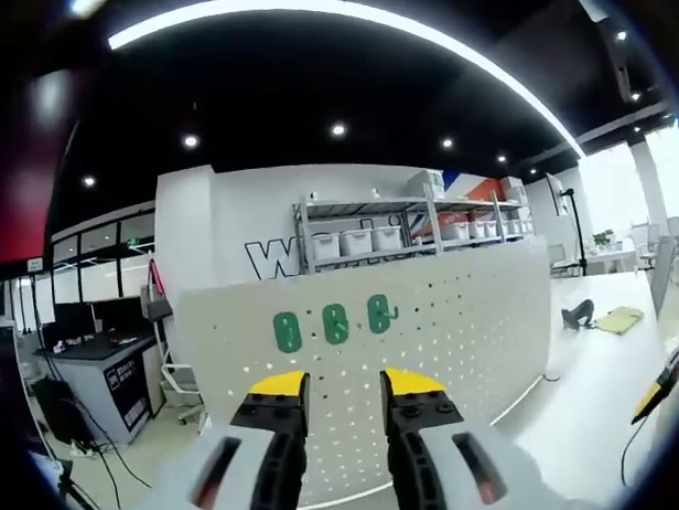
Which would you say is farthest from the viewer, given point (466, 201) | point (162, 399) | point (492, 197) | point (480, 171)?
point (480, 171)

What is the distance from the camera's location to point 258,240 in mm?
2563

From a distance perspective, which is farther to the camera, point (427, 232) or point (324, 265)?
point (427, 232)

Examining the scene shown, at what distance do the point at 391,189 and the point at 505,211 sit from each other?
9.021ft

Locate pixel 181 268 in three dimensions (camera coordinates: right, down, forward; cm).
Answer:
(-162.8, 12.9, 199.9)

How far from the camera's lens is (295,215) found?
2.684 metres

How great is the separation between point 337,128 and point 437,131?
1.669 m

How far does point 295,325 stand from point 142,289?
2476 millimetres

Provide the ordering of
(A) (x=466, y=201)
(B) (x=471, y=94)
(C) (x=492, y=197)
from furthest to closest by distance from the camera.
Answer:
1. (C) (x=492, y=197)
2. (A) (x=466, y=201)
3. (B) (x=471, y=94)

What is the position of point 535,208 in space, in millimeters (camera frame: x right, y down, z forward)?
(4491, -1122, 3872)

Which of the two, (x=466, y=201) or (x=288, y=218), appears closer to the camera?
(x=288, y=218)

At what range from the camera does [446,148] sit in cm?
335.3

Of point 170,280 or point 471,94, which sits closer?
point 170,280

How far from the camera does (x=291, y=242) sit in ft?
8.774

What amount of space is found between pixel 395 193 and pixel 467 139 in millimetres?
1726

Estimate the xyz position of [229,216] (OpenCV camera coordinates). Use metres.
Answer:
(-1.284, -0.452, 2.498)

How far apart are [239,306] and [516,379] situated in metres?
0.533

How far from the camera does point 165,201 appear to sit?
6.657 ft

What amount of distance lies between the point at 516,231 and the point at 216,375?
4.435m

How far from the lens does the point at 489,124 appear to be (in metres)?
2.684

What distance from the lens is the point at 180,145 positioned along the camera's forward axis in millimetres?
2238

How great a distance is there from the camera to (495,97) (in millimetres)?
2087

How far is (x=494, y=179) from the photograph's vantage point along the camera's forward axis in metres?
4.053
